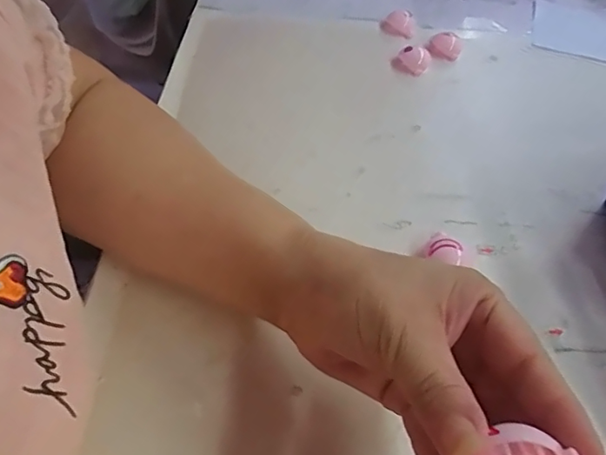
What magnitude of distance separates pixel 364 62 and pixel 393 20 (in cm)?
7.9

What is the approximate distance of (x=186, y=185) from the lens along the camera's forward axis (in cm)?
26.4

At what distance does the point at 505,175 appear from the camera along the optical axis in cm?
38.2

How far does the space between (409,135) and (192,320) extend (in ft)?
0.752

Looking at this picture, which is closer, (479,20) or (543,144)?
(543,144)

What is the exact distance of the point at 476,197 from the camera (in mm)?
365

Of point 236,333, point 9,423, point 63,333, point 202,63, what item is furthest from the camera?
point 202,63

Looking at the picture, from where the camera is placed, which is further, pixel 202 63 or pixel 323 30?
pixel 323 30

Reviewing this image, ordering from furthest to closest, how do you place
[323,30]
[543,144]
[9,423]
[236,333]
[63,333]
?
[323,30], [543,144], [236,333], [63,333], [9,423]

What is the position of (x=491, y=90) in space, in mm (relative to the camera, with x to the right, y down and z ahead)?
(175, -127, 469)

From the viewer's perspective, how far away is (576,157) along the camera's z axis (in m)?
0.398

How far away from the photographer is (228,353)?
10.67 inches

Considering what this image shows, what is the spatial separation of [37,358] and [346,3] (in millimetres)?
487

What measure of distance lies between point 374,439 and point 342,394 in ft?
0.085

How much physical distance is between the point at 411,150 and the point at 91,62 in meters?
0.236

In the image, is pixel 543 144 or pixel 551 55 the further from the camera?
pixel 551 55

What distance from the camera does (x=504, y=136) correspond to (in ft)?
1.364

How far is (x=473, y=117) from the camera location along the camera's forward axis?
432 mm

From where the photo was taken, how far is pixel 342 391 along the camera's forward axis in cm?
26.4

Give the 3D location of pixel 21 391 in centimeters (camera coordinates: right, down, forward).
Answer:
(-11.0, 6.4, 20.6)

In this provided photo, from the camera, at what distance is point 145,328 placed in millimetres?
281

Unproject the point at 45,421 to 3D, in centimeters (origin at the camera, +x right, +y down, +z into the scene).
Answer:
(-10.1, 7.6, 20.7)

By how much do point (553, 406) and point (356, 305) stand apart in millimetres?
75
